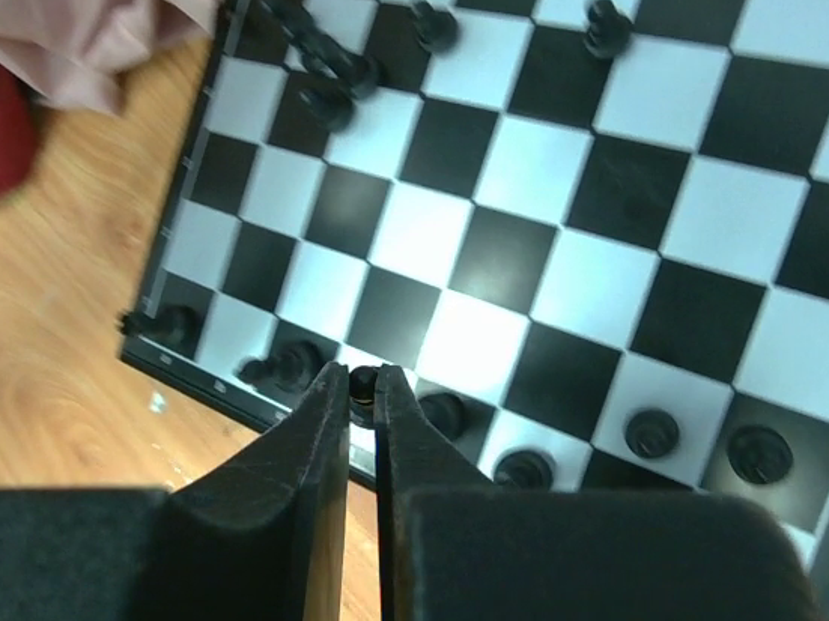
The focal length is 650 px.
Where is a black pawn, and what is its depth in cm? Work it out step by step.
Location: (652, 433)
Edges: (628, 446), (675, 422)
Span in pixels = √((675 - 628)² + (446 - 422)²) = 53 px
Physical span ≈ 1.5 cm
Distance from the camera = focal length × physical span / span in pixels = 650 × 1.5 / 53 = 18.4 cm
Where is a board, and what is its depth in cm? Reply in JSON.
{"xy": [677, 230], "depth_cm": 19.8}
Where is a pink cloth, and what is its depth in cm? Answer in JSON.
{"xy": [66, 5], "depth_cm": 27.2}
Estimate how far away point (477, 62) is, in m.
0.23
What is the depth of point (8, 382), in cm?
34.6
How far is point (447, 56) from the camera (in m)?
0.23
